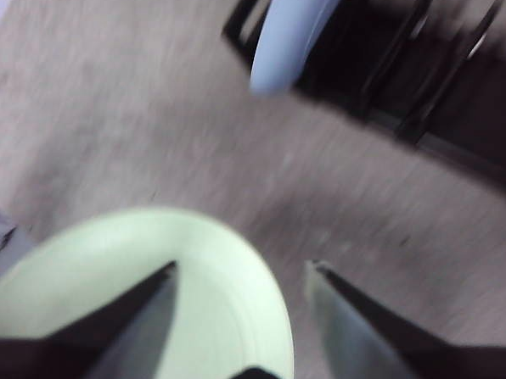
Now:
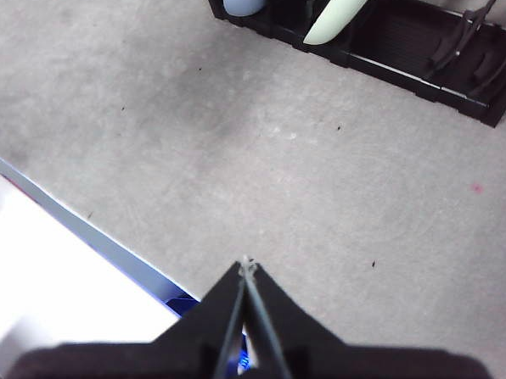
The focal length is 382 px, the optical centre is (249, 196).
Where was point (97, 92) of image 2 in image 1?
[124, 175]
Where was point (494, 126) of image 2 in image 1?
out of view
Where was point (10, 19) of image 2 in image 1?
[31, 79]
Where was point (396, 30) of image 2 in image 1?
[481, 102]
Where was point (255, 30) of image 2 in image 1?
[294, 97]
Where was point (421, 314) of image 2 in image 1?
out of view
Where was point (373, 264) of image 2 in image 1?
out of view
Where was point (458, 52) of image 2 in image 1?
out of view
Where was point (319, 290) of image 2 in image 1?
out of view
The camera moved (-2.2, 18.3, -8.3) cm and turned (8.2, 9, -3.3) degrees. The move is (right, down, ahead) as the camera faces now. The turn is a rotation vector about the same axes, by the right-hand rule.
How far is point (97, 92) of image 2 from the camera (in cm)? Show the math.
Same point in image 1: (124, 175)
Lens distortion: small
With the camera's turn undone = (124, 175) rotated by (-8.2, -9, 3.3) degrees = (53, 221)
Shift in y = 221 − 92 = 129 px
Pixels from centre = 221 − 196 = 25 px
Depth = (focal length × move down − pixels from centre × move ahead) ÷ shift = (382 × 18.3 − 25 × (-8.3)) ÷ 129 = (6990.6 − (-207.5)) ÷ 129 = 7198.1 ÷ 129 = 55.8 cm
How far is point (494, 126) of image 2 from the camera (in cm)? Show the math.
Same point in image 1: out of view, so can't triangulate
Estimated depth ≈ 41.2 cm
